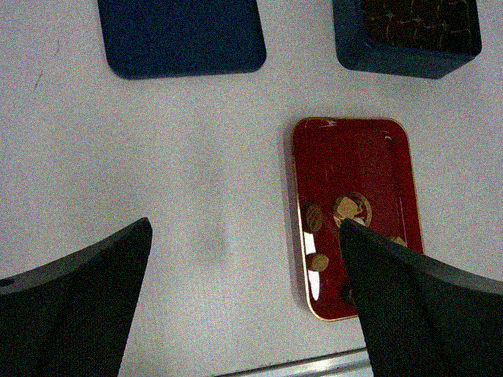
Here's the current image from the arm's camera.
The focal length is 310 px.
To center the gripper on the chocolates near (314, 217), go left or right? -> Right, no doubt.
